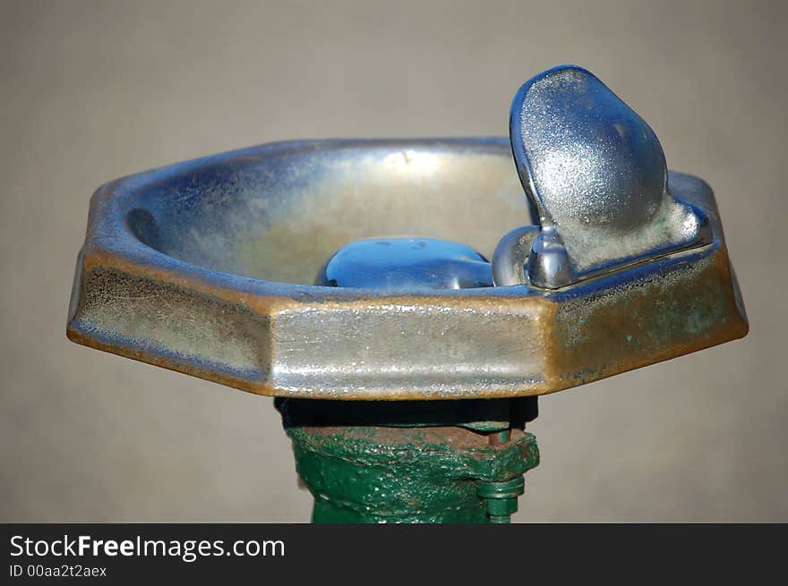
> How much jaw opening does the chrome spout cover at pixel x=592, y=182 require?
It measures about 8.5 cm.
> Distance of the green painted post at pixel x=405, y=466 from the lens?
It's 102.2 cm away.
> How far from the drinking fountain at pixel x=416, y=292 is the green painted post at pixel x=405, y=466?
Best guess: 15.6 cm.
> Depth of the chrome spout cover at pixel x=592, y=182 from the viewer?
Roughly 92.9 cm.
